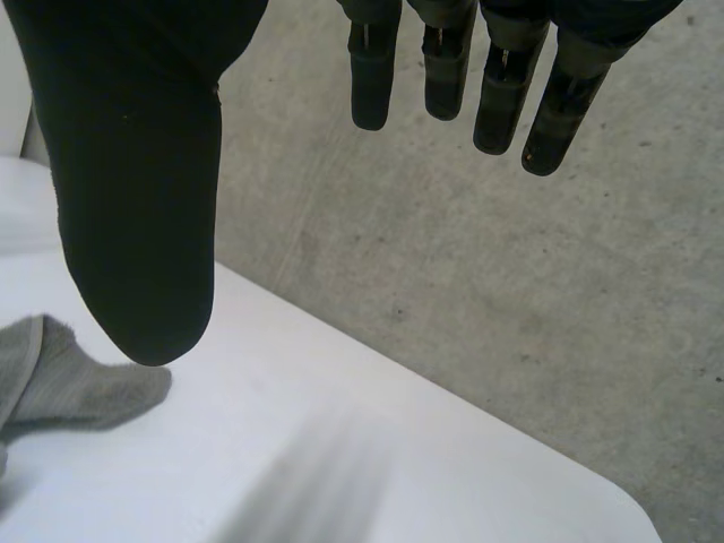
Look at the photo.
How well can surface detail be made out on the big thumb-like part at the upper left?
It is so dark that almost no surface detail can be made out.

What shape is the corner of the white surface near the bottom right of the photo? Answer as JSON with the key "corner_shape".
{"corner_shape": "rounded"}

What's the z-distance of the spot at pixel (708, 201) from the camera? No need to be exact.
58 cm or so.

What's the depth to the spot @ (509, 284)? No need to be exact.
That's 66 cm.

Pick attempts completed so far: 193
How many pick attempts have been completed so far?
193 pick attempts

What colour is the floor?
Greyish beige

